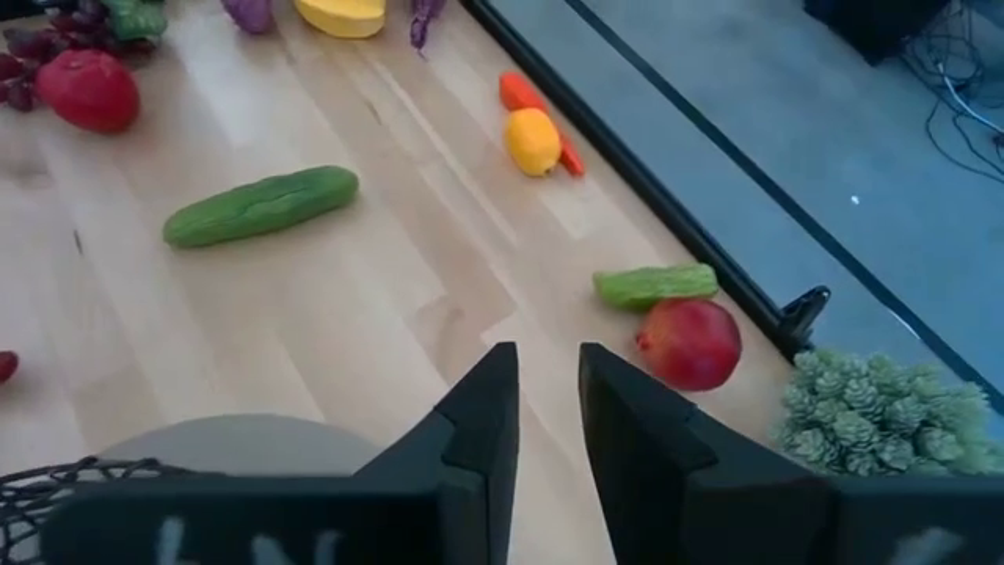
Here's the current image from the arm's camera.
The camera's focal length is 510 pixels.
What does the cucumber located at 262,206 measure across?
about 4.3 centimetres
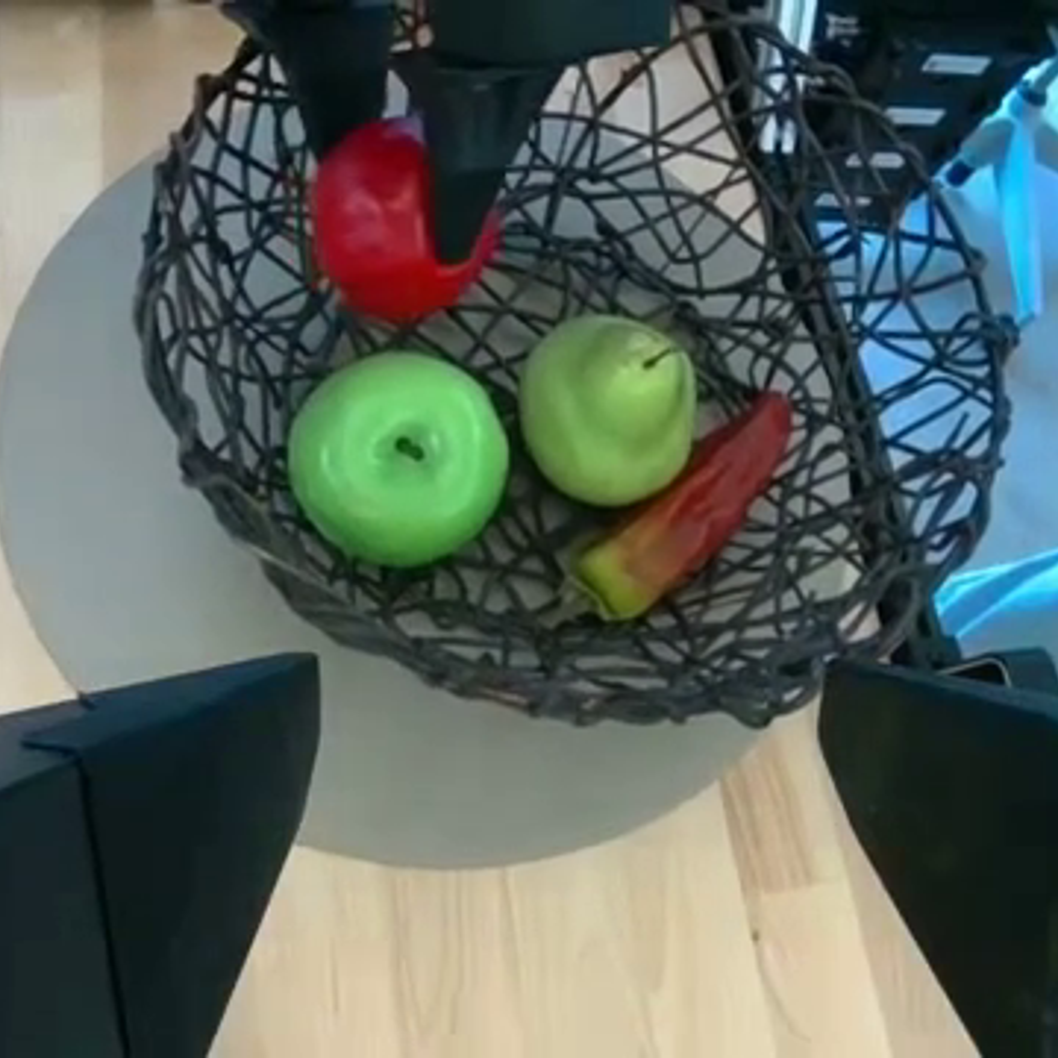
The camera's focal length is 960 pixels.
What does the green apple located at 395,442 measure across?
about 7.7 centimetres
